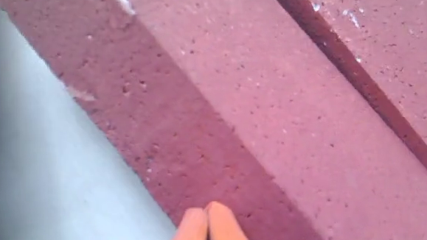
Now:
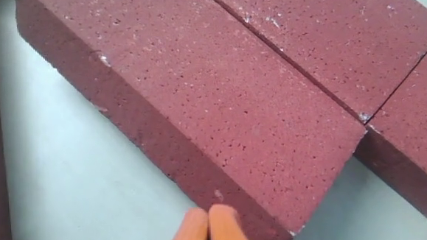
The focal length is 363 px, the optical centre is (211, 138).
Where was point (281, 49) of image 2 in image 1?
[358, 60]
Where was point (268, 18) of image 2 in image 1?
[345, 12]
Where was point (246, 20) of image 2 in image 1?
[316, 7]
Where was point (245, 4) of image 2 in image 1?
out of view
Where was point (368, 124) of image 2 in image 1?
out of view
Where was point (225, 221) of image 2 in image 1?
on the gripper
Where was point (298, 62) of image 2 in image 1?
[379, 84]
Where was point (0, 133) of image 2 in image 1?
out of view
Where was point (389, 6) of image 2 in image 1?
out of view
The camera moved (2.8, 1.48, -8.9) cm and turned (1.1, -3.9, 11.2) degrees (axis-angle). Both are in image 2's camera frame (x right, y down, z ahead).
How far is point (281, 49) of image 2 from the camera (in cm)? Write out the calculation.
Match in image 1: (358, 60)
Lens distortion: small
Corrected for the turn = (358, 60) rotated by (-1.1, 3.9, -11.2) degrees = (369, 35)
Parallax in x = 369 - 281 = 88 px
Pixels from centre = 369 - 211 = 158 px
Depth = (focal length × move right - pixels from centre × move ahead) / parallax = (363 × 2.8 - 158 × (-8.9)) / 88 = (1016.4 - (-1406.2)) / 88 = 2422.6 / 88 = 27.5 cm
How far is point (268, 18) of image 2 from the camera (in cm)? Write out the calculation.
Match in image 1: (345, 12)
Lens distortion: small
Corrected for the turn = (345, 12) rotated by (-1.1, 3.9, -11.2) degrees = (345, -10)
Parallax in x = 345 - 268 = 77 px
Pixels from centre = 345 - 211 = 134 px
Depth = (focal length × move right - pixels from centre × move ahead) / parallax = (363 × 2.8 - 134 × (-8.9)) / 77 = (1016.4 - (-1192.6)) / 77 = 2209 / 77 = 28.7 cm
